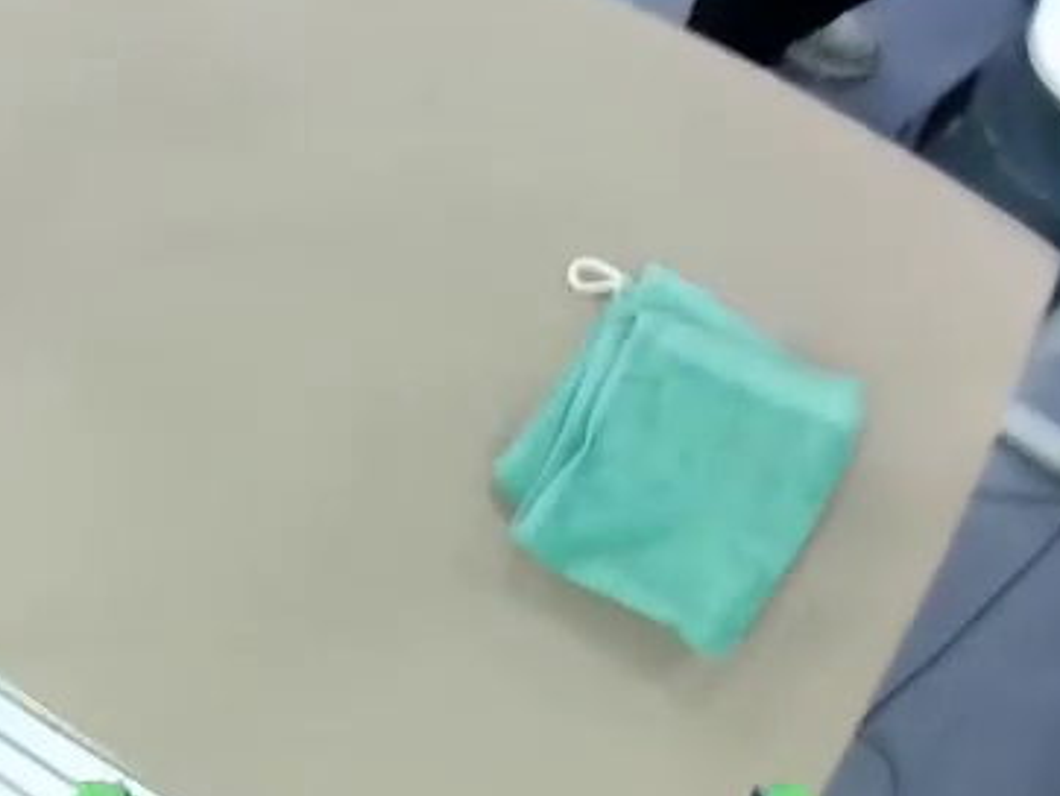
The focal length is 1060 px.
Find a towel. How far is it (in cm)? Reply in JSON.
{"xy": [680, 457], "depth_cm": 60.7}
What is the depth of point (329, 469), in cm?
63.7
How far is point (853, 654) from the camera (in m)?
0.615
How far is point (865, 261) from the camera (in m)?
0.643
